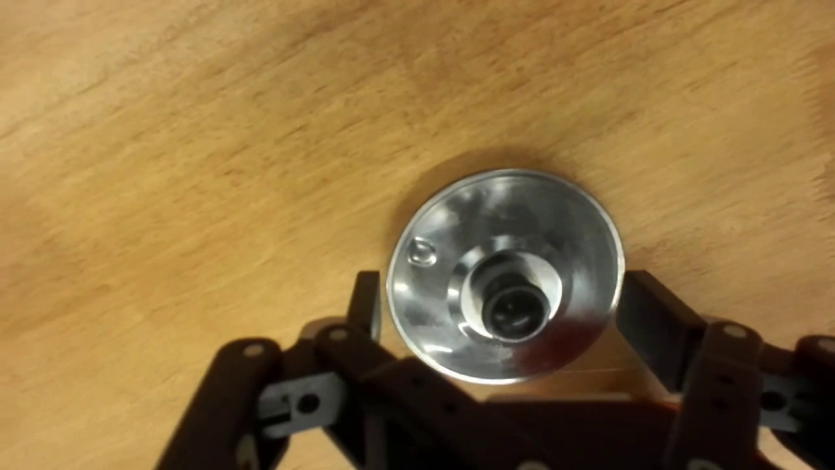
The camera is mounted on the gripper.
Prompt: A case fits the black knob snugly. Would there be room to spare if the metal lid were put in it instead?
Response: no

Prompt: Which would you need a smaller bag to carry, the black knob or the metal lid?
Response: the black knob

